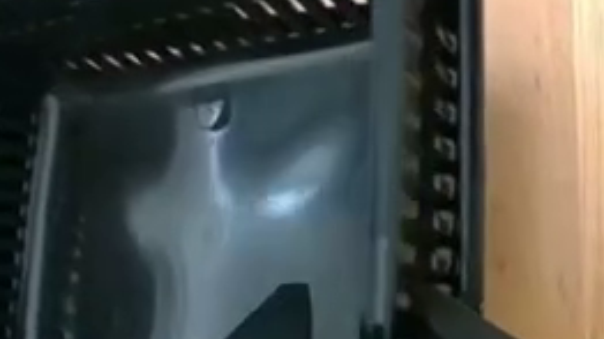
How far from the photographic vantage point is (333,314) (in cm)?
15.5

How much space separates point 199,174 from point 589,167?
0.090 meters

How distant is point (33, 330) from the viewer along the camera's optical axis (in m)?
0.200

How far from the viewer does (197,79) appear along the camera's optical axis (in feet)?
0.627

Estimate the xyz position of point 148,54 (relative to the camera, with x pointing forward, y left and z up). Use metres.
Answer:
(0.189, 0.039, 0.029)

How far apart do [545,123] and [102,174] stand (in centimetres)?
11.3

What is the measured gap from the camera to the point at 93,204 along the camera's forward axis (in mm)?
200

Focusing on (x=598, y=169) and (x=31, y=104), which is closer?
(x=598, y=169)

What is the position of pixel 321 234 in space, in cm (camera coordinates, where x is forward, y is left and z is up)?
(16.4, -0.4, -1.4)

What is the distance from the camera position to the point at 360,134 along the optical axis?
16.4cm

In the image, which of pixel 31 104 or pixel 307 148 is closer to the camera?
pixel 307 148

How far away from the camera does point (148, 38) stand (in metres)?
0.183

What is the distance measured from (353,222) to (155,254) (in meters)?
0.057

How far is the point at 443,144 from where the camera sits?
4.70 inches

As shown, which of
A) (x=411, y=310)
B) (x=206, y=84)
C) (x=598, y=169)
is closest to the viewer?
(x=411, y=310)

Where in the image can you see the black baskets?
(125, 192)

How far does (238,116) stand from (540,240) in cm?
7.6

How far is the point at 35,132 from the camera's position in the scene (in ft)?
0.681
